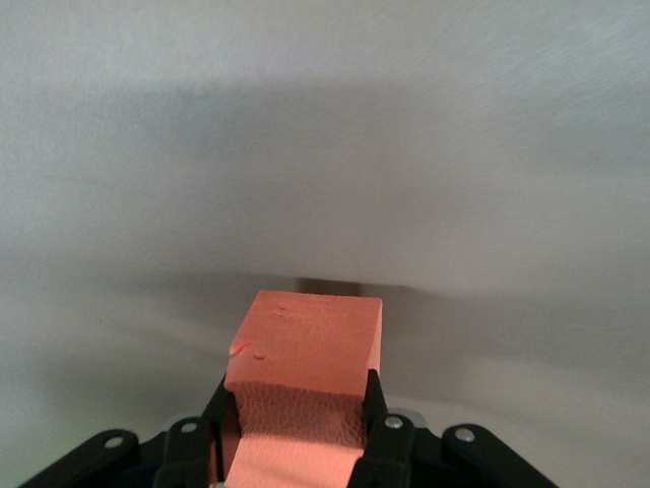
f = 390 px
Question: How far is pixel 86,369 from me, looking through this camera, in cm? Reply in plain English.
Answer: Seen from the camera, pixel 86,369 lies at a depth of 27.9 cm.

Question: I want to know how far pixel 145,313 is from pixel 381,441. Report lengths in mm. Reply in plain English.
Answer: The actual distance between pixel 145,313 and pixel 381,441 is close to 192 mm.

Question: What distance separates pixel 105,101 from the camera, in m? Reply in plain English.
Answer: From where the picture was taken, pixel 105,101 is about 0.204 m away.

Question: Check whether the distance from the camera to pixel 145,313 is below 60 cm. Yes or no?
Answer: yes

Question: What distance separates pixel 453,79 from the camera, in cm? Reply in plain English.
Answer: The distance from the camera to pixel 453,79 is 16.4 cm.

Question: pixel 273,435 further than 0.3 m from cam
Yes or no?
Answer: no

